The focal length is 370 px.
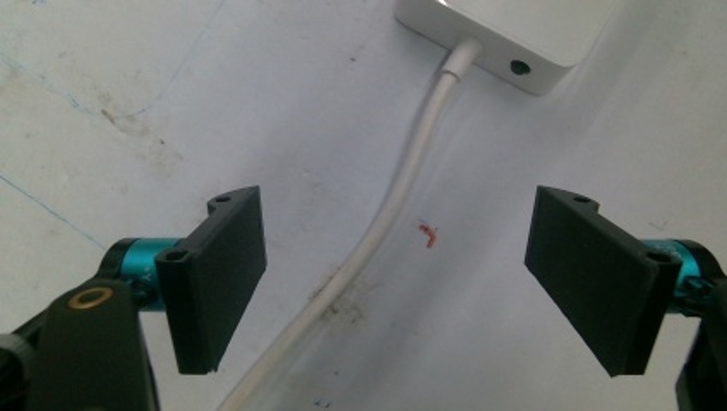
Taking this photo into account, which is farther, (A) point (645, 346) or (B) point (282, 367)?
(B) point (282, 367)

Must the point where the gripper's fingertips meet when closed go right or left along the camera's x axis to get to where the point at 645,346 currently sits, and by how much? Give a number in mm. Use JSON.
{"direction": "right", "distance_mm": 46}

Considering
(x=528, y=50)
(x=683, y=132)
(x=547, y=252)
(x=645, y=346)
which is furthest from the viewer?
(x=683, y=132)

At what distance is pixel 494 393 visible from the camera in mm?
164

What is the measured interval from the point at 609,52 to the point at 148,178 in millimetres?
232

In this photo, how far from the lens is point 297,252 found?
177 millimetres

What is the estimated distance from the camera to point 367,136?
0.179 m

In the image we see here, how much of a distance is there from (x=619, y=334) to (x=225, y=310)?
0.276 feet

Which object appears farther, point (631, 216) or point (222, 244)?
point (631, 216)

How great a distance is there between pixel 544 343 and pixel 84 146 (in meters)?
0.244

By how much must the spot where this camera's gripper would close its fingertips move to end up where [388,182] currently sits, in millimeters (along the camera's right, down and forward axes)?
(2, -18, 63)

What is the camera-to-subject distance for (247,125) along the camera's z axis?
184mm

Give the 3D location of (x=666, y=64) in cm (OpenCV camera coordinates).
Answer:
(14.1, -6.6, 17.2)

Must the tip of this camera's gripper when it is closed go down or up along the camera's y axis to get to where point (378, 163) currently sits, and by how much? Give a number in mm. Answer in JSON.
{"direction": "up", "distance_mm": 28}

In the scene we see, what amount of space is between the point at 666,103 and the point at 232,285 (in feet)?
0.658

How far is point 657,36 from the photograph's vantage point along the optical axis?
0.568 ft

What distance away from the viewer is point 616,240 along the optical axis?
3.00 inches

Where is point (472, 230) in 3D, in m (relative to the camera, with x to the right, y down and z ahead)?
(0.050, 0.011, 0.172)

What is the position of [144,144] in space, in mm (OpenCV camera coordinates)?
(-111, -31, 188)

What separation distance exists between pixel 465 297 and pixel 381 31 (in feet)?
0.440

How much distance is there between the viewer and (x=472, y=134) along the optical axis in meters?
0.175

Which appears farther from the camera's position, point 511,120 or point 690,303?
point 511,120

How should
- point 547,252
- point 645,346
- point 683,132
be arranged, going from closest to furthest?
point 645,346 → point 547,252 → point 683,132

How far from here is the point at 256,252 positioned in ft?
0.364

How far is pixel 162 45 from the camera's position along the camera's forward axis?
0.631 ft

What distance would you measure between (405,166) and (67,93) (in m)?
0.181

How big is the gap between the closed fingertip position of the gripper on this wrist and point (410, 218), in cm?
6.2
